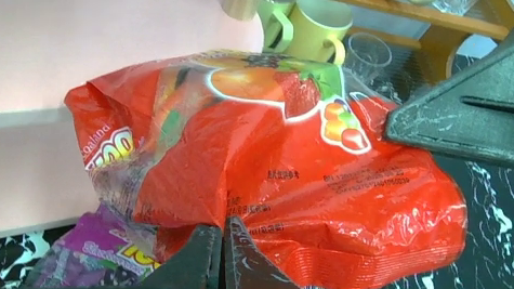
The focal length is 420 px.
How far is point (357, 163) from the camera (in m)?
0.181
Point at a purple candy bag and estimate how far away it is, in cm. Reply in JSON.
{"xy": [104, 251], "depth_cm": 35.0}
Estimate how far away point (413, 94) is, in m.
0.690
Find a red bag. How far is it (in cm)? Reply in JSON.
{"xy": [260, 138], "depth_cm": 15.8}
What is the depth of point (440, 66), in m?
0.690
